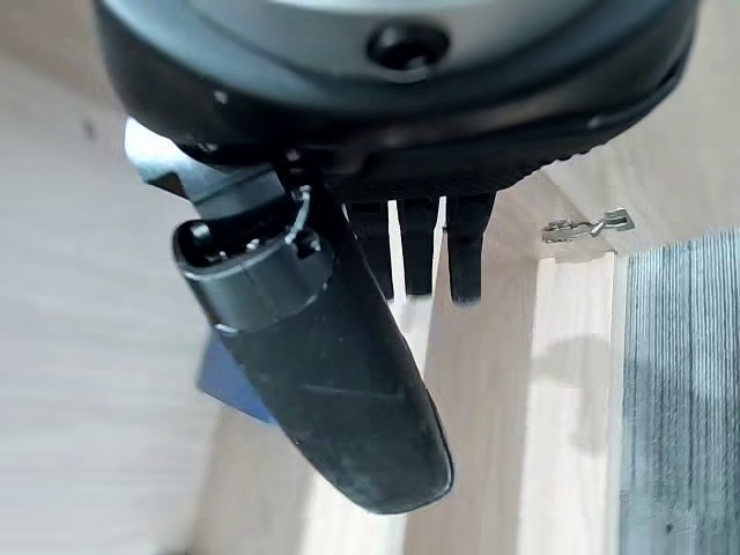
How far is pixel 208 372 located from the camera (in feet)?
1.529

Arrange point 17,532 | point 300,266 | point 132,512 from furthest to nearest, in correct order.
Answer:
point 132,512 > point 17,532 > point 300,266

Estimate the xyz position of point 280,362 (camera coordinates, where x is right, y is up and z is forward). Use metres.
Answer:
(-0.017, -0.014, 0.069)

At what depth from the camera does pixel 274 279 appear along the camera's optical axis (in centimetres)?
6.1

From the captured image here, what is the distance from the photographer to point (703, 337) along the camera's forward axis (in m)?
0.465

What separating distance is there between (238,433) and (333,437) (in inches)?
16.84

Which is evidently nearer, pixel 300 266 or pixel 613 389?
pixel 300 266

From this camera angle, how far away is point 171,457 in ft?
1.451

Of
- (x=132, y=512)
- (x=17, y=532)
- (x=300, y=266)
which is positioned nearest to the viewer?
(x=300, y=266)

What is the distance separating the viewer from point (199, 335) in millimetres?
472

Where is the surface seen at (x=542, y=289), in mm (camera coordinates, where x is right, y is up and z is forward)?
(251, -1, 507)

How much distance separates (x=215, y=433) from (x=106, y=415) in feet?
0.424

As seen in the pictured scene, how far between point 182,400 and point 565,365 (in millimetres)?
509

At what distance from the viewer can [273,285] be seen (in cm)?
6.1

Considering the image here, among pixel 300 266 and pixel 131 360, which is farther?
pixel 131 360

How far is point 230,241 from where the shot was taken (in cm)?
6.4

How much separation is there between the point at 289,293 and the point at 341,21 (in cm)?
4.0

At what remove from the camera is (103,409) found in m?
0.401

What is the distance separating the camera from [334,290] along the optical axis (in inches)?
2.58

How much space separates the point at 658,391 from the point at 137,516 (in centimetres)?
68.0

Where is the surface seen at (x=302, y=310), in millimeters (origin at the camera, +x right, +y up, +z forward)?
(-12, -4, 64)

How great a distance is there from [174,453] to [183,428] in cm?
3.1

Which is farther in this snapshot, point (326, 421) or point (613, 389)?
point (613, 389)
